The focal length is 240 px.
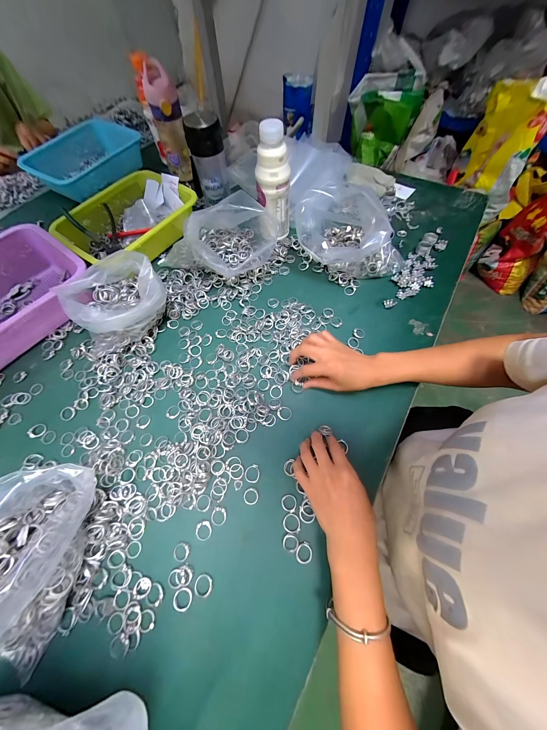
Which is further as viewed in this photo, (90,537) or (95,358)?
(95,358)

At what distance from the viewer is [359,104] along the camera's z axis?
1210mm

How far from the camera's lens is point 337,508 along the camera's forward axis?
0.867ft

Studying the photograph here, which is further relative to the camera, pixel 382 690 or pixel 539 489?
pixel 382 690

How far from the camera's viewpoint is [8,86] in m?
0.670

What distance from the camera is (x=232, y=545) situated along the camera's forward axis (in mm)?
306

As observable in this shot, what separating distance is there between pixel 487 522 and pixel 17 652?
48.7 cm

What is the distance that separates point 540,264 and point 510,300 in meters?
0.203

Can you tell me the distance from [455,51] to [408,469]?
71.61 inches

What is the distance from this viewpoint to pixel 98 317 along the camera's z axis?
0.370 meters

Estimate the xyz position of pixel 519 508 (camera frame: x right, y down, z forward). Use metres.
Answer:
(0.173, 0.101, 0.165)

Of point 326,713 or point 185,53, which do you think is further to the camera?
point 185,53

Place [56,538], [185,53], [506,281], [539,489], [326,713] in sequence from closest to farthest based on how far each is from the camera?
[539,489] → [56,538] → [326,713] → [506,281] → [185,53]

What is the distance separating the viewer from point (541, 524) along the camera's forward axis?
0.505ft

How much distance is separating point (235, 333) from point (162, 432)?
8.12 inches

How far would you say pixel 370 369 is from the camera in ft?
1.146

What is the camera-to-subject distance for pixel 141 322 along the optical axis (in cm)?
39.9

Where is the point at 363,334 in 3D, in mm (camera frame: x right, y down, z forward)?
(166, -57, 436)

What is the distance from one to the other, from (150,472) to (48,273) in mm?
498

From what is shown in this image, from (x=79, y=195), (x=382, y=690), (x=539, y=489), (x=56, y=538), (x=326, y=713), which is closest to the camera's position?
(x=539, y=489)

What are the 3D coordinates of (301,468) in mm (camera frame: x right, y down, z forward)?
(37, 137, 312)

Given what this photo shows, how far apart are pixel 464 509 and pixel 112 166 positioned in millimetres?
964

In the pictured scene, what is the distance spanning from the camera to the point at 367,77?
115.4 centimetres
